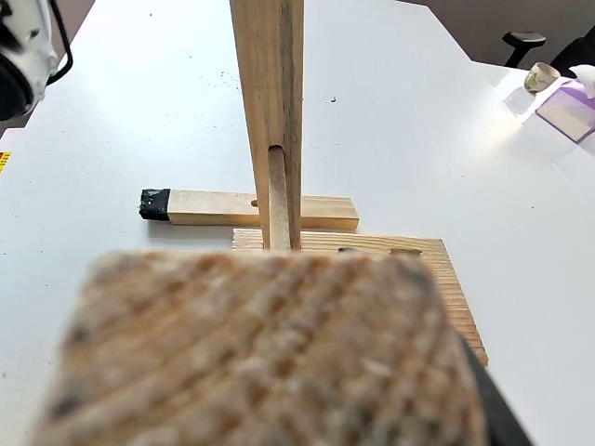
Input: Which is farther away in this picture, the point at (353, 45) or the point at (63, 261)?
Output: the point at (353, 45)
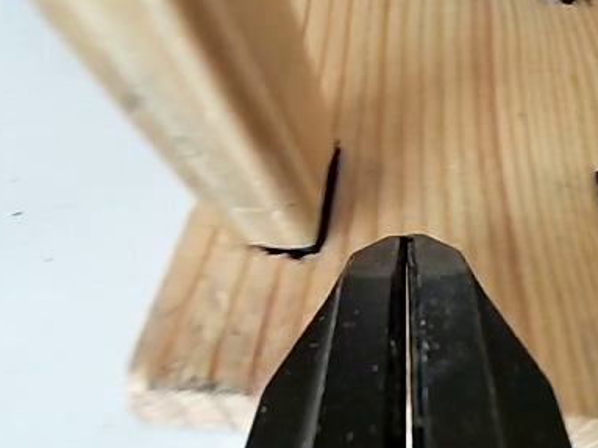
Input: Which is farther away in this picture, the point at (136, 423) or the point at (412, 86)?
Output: the point at (412, 86)
